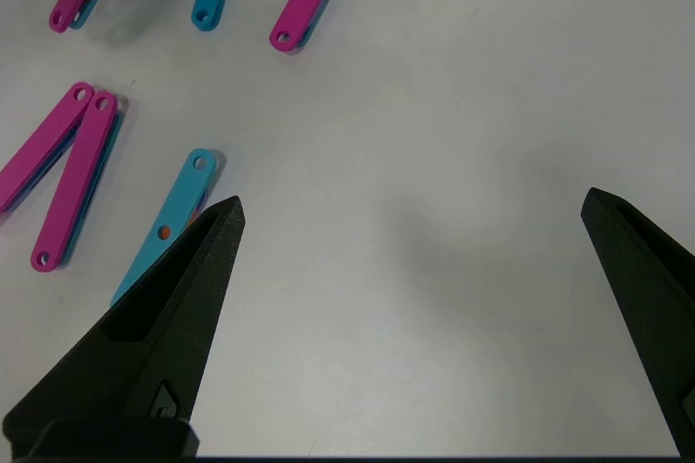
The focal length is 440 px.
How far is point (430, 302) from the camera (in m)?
0.261
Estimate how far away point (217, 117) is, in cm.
30.3
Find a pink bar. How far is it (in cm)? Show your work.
Location: (49, 251)
Edges: (42, 271), (108, 92)
Size in pixels = √((108 - 42)² + (271 - 92)²) = 191 px
True size ≈ 12.9 cm
Distance from the camera = focal length × true size / size in pixels = 440 × 12.9 / 191 = 29.7 cm
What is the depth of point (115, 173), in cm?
30.6
